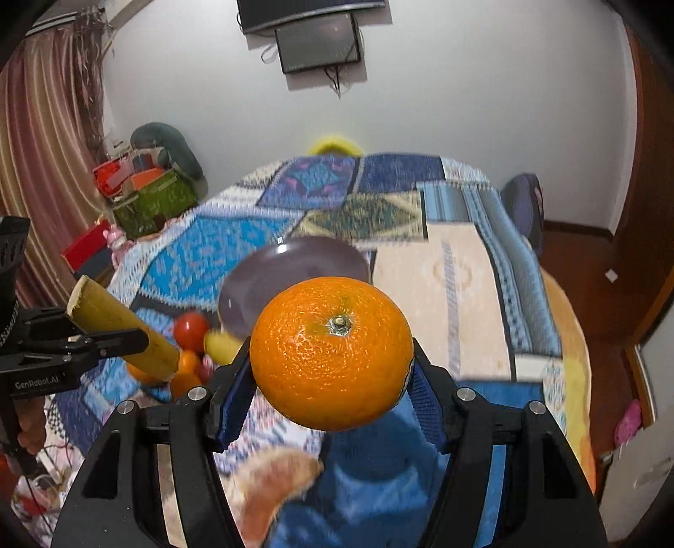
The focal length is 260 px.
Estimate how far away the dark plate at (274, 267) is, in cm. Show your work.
Real size: about 19.4 cm
Edge pixels: (218, 308), (353, 247)
Size in the image = sqrt((353 - 218)^2 + (308 - 247)^2) = 148 px
Depth = focal length * real size / size in the image = 260 * 19.4 / 148 = 34.1 cm
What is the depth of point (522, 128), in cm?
93.2
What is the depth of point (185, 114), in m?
1.225
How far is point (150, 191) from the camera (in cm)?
120.9
